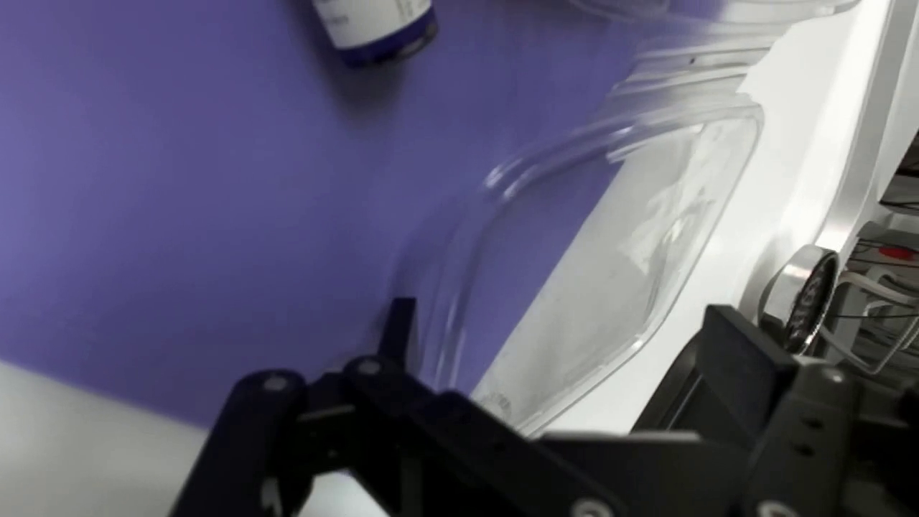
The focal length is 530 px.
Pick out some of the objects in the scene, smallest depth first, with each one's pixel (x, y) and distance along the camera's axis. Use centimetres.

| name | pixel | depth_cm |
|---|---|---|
| white and blue bottle | [364, 33] | 10.8 |
| clear plastic container | [533, 287] | 21.1 |
| clear plastic container | [655, 58] | 21.7 |
| clear plastic container | [713, 85] | 25.7 |

